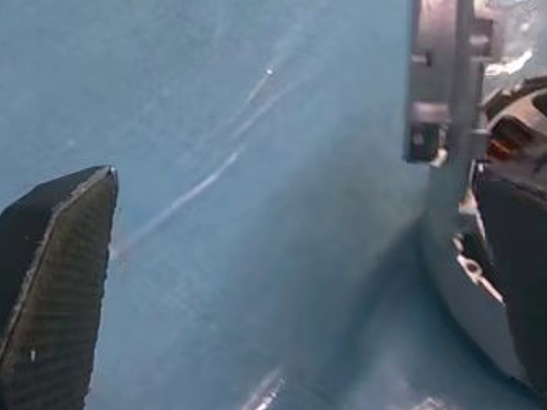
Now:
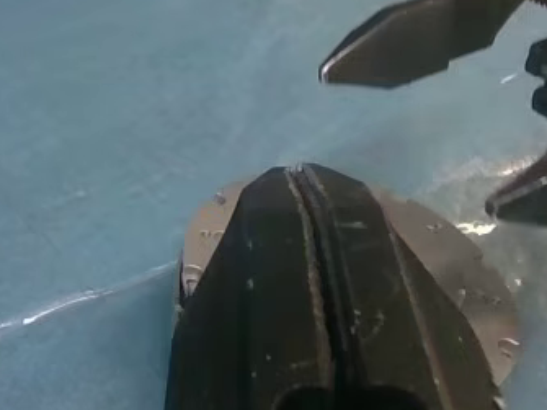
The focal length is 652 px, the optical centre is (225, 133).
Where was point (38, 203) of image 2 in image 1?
[30, 169]
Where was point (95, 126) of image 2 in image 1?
[69, 67]
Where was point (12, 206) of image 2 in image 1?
[3, 180]
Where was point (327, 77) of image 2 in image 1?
moved
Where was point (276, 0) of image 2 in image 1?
out of view
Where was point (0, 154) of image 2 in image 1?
out of view
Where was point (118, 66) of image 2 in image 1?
out of view
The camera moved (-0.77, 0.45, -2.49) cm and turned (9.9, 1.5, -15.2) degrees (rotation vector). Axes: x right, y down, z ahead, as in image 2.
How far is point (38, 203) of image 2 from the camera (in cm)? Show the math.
In image 1: (30, 169)
Lens distortion: small
Without the rotation = (30, 169) rotated by (-9.9, -1.5, 15.2) degrees = (-10, 227)
Shift in x = -10 - 38 = -48 px
Pixels from centre = -10 - 225 = -235 px
Depth = (focal length * move right - pixels from centre * move ahead) / shift = (652 * (-0.77) - (-235) * (-2.49)) / (-48) = (-502.04 - 585.15) / (-48) = -1087.19 / (-48) = 22.6 cm
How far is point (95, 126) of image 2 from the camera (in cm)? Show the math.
In image 1: (69, 67)
Lens distortion: small
Without the rotation = (69, 67) rotated by (-9.9, -1.5, 15.2) degrees = (60, 138)
Shift in x = 60 - 95 = -35 px
Pixels from centre = 60 - 225 = -165 px
Depth = (focal length * move right - pixels from centre * move ahead) / shift = (652 * (-0.77) - (-165) * (-2.49)) / (-35) = (-502.04 - 410.85) / (-35) = -912.89 / (-35) = 26.1 cm
